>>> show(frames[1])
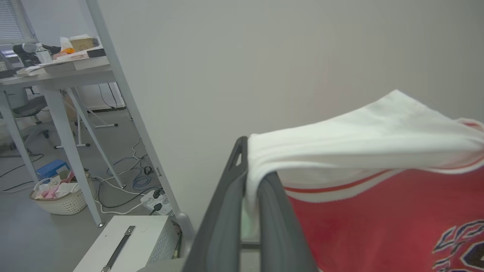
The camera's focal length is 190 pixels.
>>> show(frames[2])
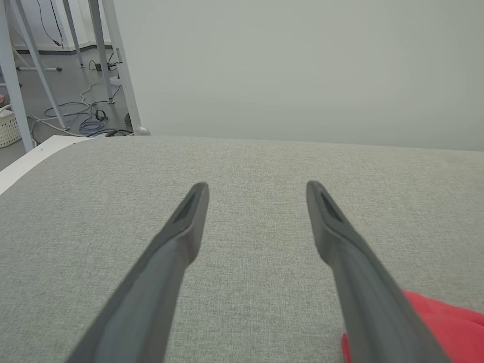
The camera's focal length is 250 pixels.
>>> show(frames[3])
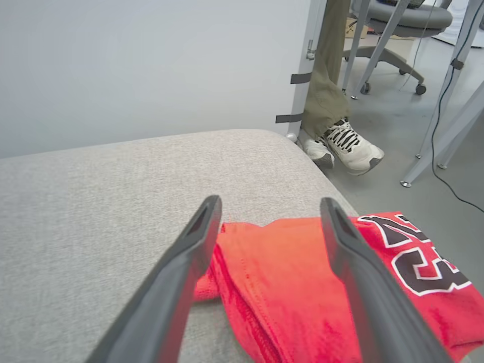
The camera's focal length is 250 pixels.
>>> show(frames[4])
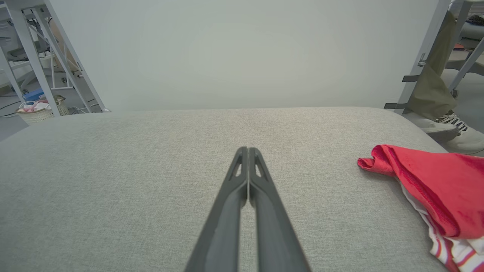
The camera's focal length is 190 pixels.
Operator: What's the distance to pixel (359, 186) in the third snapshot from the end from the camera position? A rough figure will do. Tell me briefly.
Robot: I'd estimate 329 millimeters.
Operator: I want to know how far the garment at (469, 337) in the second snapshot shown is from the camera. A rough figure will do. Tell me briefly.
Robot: I'd say 159 millimeters.
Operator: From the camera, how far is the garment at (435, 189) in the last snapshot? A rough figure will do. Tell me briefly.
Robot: Estimated at 215 millimeters.
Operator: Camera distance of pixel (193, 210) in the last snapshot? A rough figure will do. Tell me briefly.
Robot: I'd say 248 millimeters.
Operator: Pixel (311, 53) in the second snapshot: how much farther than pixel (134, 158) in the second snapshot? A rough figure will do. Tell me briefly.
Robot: About 154 millimeters.
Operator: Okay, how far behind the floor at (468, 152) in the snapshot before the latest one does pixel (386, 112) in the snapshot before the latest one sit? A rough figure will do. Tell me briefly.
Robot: Estimated 268 millimeters.
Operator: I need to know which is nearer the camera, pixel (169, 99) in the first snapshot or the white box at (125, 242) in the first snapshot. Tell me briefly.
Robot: Pretty sure it's pixel (169, 99) in the first snapshot.
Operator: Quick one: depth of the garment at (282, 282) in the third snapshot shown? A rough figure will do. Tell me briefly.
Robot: Its depth is about 178 millimeters.
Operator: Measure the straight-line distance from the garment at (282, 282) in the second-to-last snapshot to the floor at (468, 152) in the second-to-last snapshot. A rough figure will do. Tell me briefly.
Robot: Roughly 1559 millimeters.
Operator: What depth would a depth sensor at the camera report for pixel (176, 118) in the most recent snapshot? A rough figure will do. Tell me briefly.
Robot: Roughly 464 millimeters from the viewpoint.
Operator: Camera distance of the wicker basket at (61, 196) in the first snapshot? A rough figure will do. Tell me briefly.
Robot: Roughly 953 millimeters from the viewpoint.
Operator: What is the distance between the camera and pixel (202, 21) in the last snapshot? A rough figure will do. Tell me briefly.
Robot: 555 millimeters, roughly.
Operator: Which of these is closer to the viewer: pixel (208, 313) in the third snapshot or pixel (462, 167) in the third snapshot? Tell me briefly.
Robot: It's pixel (208, 313) in the third snapshot.
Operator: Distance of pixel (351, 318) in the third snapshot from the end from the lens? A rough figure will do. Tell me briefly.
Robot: 63 millimeters or so.
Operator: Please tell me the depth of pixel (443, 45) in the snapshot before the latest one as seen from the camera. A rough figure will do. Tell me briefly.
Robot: The depth is 2428 millimeters.
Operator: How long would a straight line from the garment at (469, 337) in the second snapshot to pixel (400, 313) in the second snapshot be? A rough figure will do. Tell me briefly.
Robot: Straight line: 177 millimeters.
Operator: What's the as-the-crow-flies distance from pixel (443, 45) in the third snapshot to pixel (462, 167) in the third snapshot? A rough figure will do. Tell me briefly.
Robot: Approximately 2217 millimeters.
